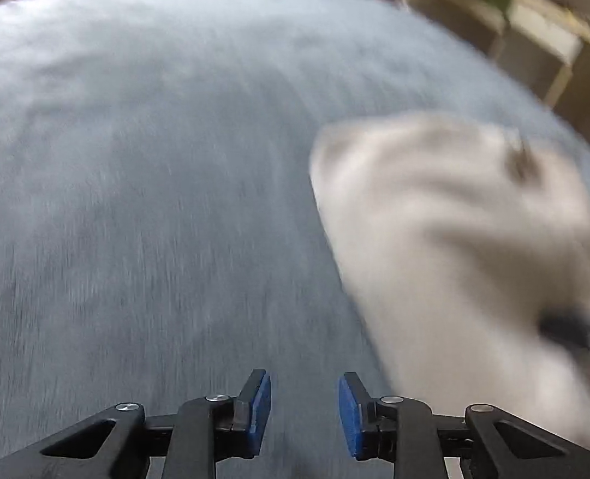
Input: Of pixel (269, 334) and pixel (230, 474), which is a longer way from the camera?
1. pixel (269, 334)
2. pixel (230, 474)
Output: 1. pixel (269, 334)
Input: Tell me the distance from the camera to pixel (439, 94).
1. 10.2 inches
2. 18.0 inches
3. 31.8 inches
4. 56.1 inches
Output: 2. 18.0 inches
Input: How far is pixel (52, 183) located from pixel (31, 288)?
1. 5.3 inches
2. 2.1 inches
3. 3.3 inches
4. 8.3 inches
Output: 3. 3.3 inches
